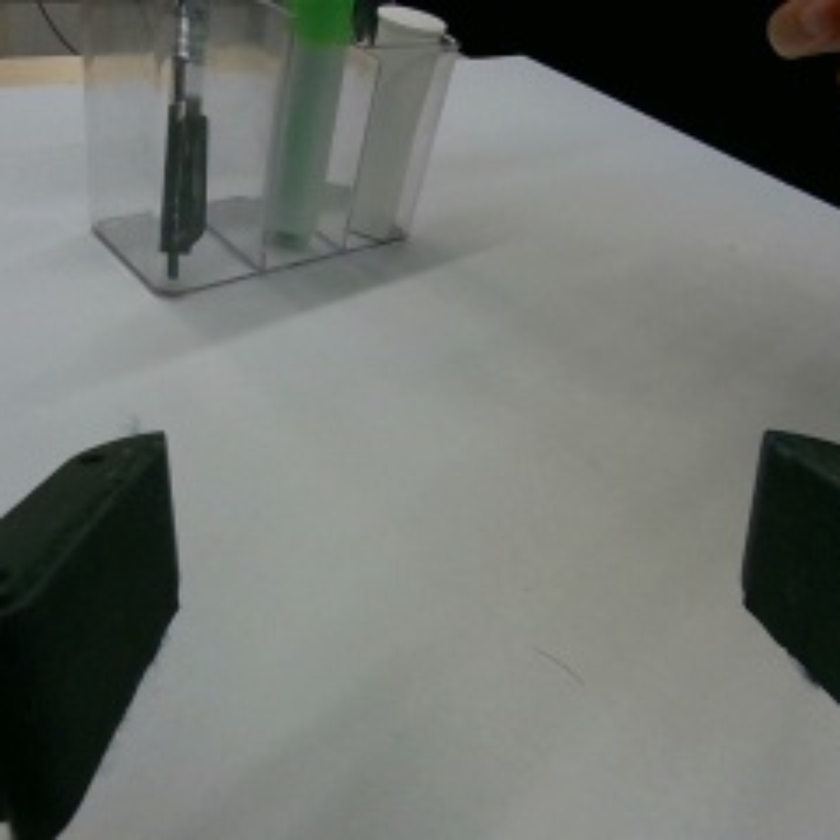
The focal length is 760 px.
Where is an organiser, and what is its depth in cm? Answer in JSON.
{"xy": [260, 113], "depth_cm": 24.9}
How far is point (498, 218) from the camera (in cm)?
38.8
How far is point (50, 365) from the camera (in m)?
0.23
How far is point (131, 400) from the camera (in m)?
0.23
